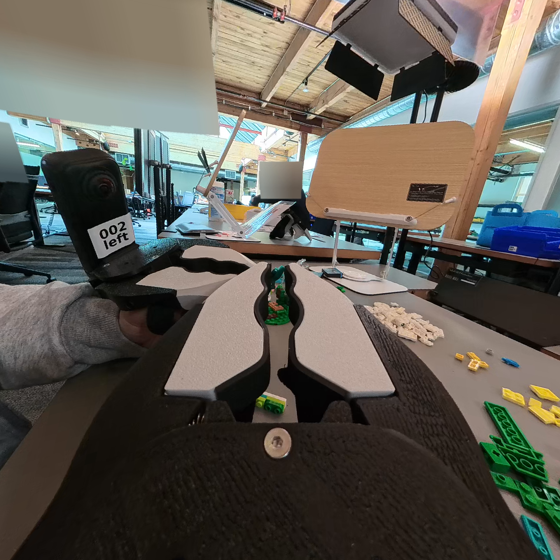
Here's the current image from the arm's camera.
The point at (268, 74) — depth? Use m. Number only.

4.760

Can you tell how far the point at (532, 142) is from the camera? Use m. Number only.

3.291

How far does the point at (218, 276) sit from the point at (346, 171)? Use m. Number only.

0.558

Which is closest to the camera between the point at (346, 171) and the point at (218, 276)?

point at (218, 276)

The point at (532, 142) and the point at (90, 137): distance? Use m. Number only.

7.729

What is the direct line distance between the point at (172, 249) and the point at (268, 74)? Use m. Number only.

6.153

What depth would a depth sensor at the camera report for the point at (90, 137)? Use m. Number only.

4.904

